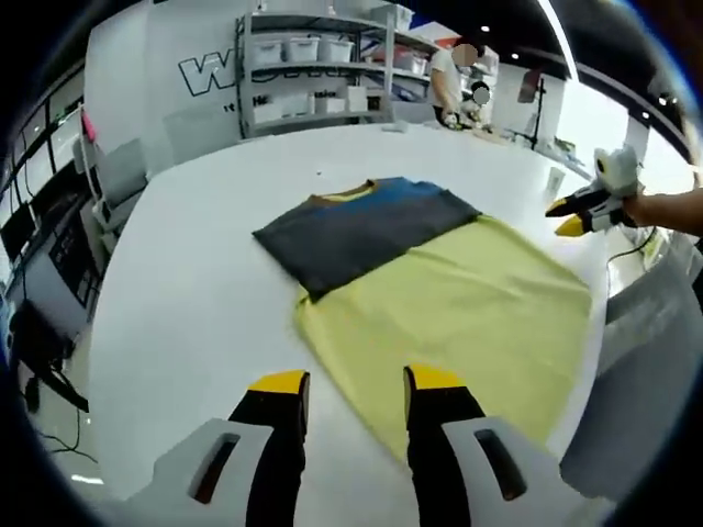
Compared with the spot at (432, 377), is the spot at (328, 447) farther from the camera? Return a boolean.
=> True
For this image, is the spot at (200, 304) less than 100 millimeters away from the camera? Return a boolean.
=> False
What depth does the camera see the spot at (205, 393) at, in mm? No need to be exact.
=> 141 millimeters.
